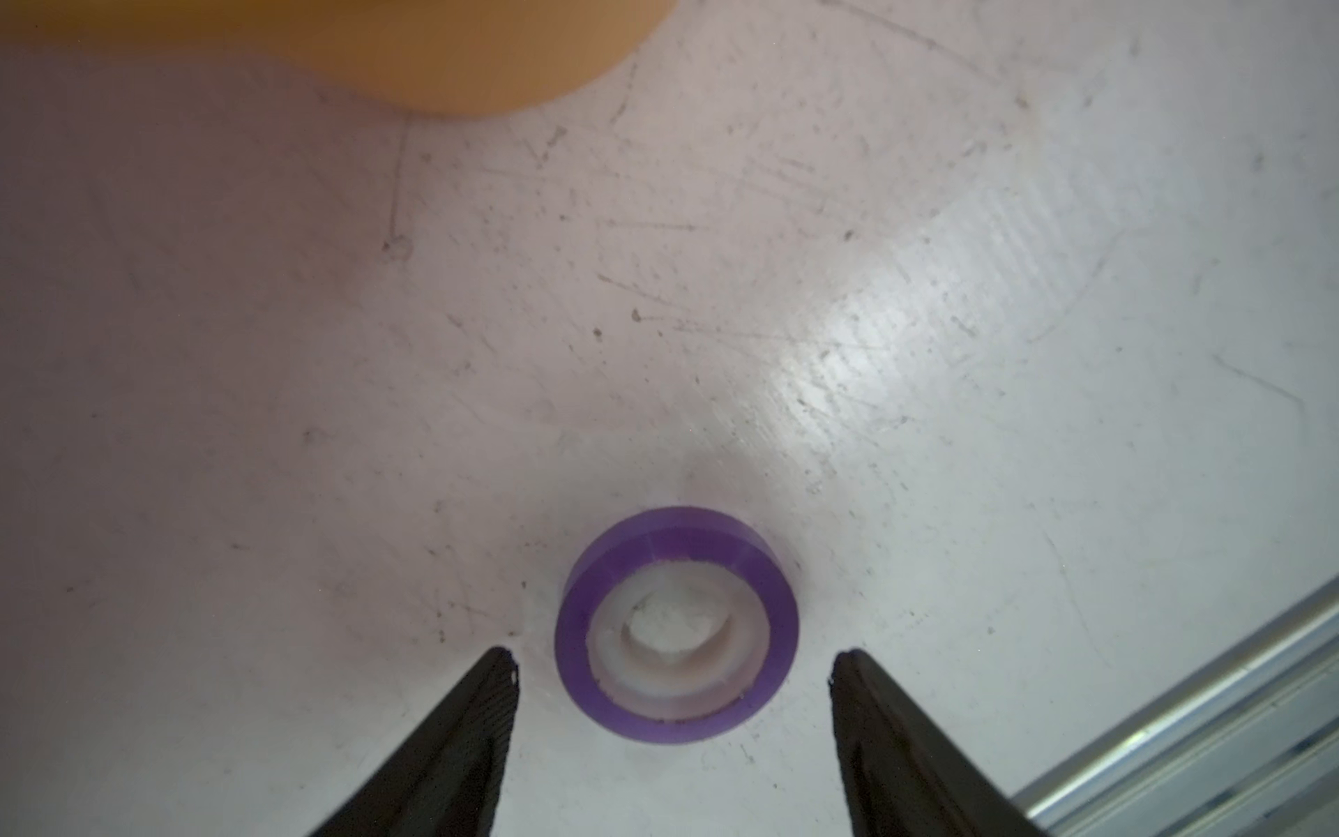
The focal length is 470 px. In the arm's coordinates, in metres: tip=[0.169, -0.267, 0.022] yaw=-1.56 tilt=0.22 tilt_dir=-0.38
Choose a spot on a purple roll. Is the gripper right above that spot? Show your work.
Purple roll: at (676, 637)
Spot straight below the gripper: (665, 629)
Offset right in the image ≈ 0.003 m
Offset up in the image ≈ -0.003 m
Image right, in the arm's axes = (cos(yaw), sin(yaw)) = (cos(-1.56), sin(-1.56)) = (0.011, -1.000)
Image up, in the arm's axes = (-sin(yaw), cos(yaw)) = (1.000, 0.011)
Move = offset right × image right + offset up × image up = 0.003 × (0.011, -1.000) + (-0.003) × (1.000, 0.011) = (-0.003, -0.003) m
Target = tip + move = (0.169, -0.267) + (-0.003, -0.003) = (0.166, -0.270) m
Length of the move = √((-0.003)² + (-0.003)²) = 0.004 m
Lined up (within 0.02 m)? 0.004 < 0.02, so yes
